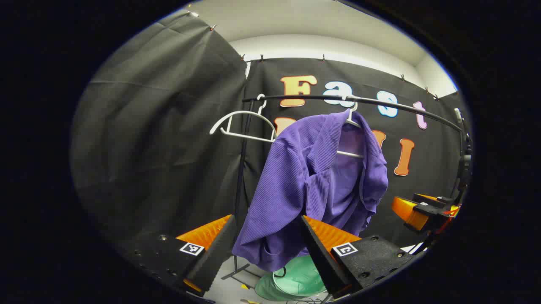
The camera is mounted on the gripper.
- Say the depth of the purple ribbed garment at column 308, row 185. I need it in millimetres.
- 227 millimetres.
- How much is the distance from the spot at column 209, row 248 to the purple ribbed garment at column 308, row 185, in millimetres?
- About 195 millimetres apart.
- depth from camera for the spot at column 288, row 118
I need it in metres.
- The depth is 0.852 metres.
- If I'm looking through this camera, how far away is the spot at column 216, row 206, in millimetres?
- It's roughly 813 millimetres from the lens.
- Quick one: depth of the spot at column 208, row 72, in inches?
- That's 21.7 inches.
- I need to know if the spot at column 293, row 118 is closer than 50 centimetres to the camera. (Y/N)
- N
